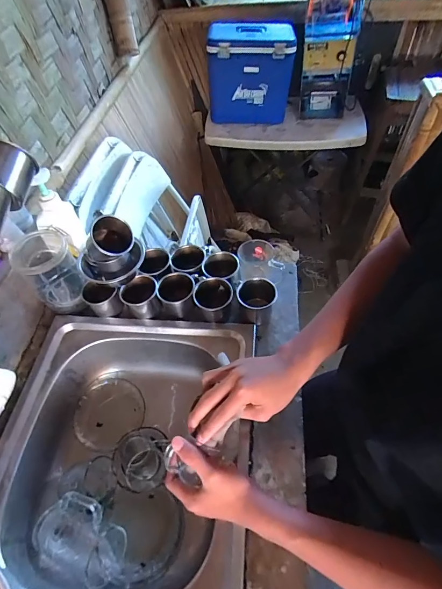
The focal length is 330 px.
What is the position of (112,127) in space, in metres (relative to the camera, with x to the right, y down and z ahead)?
(-0.361, -0.553, 1.108)

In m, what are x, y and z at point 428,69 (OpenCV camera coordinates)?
(1.261, -1.366, 2.031)

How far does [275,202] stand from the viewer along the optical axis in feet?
6.79

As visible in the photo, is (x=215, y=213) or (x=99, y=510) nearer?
(x=99, y=510)

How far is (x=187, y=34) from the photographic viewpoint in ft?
5.23

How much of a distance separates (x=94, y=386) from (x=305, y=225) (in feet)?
5.48

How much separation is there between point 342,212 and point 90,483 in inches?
74.96

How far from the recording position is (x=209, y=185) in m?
1.80

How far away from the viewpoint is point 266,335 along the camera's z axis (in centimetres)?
62.8

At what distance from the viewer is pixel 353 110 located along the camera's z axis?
1.59 m

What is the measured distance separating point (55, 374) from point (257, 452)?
15.15 inches

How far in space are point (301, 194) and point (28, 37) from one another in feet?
5.39

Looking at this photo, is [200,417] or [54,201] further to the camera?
[54,201]

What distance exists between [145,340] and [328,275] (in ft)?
4.52

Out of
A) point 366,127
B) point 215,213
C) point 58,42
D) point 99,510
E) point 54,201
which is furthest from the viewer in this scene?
point 215,213

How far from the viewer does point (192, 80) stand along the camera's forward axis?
5.506 ft

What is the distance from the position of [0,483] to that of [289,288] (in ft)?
1.93

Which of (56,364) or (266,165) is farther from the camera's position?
(266,165)

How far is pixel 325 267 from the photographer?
1.85m

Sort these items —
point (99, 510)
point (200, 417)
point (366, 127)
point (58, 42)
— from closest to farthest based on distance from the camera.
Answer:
point (200, 417), point (99, 510), point (58, 42), point (366, 127)

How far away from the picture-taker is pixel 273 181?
2.03m

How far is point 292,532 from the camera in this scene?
1.206ft

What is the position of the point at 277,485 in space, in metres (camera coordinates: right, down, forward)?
(0.082, 0.275, 0.481)
